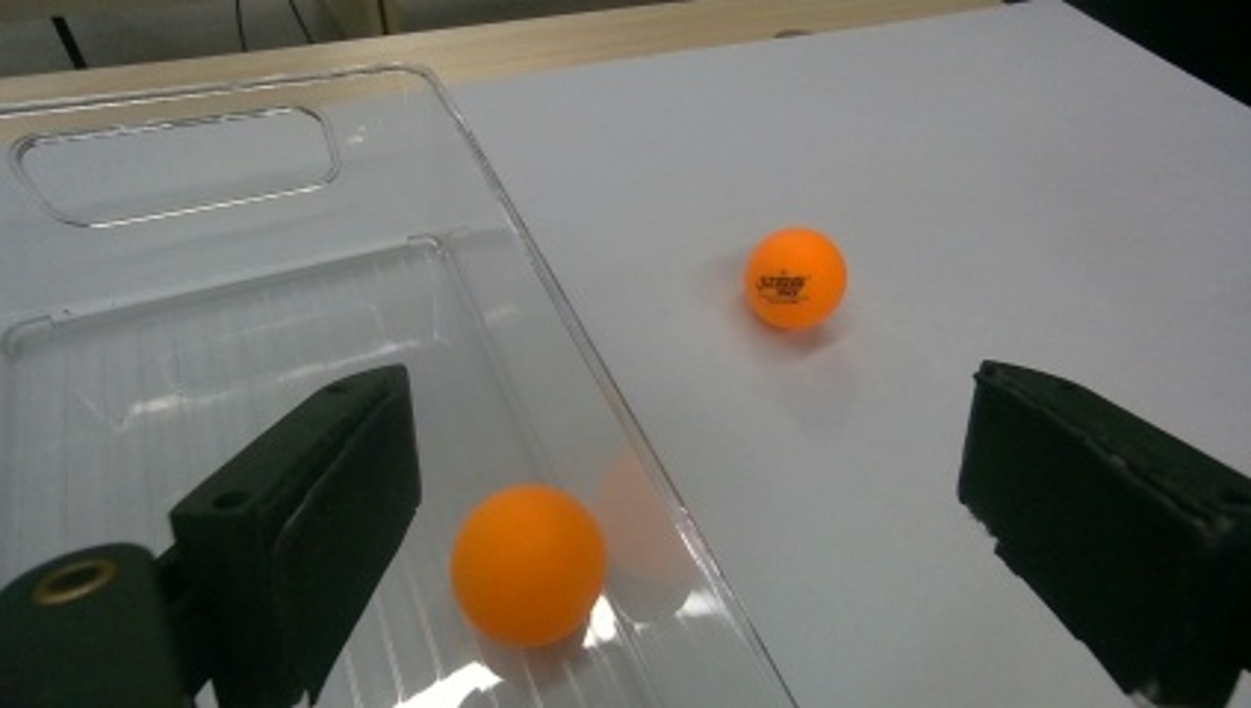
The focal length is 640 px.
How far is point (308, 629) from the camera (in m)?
0.07
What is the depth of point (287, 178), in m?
0.23
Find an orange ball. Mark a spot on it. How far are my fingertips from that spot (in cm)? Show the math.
Where the fingertips would meet: pixel (680, 396), depth ≈ 11.4 cm
Orange ball: pixel (526, 553), depth ≈ 15.6 cm
Forward = object depth - fingertip depth = 15.6 - 11.4 = 4.2 cm
Right of the fingertips ≈ -3.4 cm
Down from the fingertips ≈ 4.1 cm
Total distance = √(forward² + right² + down²) = √(4.2² + (-3.4)² + 4.1²) = 6.8 cm
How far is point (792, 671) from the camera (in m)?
0.19
